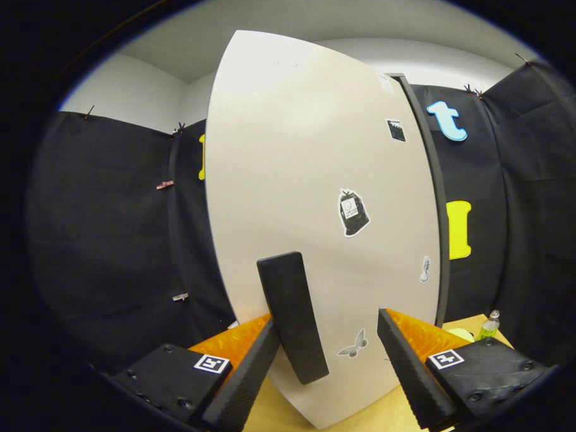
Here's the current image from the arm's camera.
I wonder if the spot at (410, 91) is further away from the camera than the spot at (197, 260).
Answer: No
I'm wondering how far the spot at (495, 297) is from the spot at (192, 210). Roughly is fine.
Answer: 1.78 m
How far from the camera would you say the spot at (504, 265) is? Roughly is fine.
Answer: 0.60 m
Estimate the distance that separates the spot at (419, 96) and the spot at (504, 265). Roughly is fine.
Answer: 1.15 m
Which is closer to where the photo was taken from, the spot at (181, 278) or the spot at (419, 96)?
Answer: The spot at (419, 96)
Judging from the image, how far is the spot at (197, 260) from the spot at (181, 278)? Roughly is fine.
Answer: 0.18 m
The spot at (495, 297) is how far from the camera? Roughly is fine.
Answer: 0.61 m
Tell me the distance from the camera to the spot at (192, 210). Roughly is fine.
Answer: 1.03 m
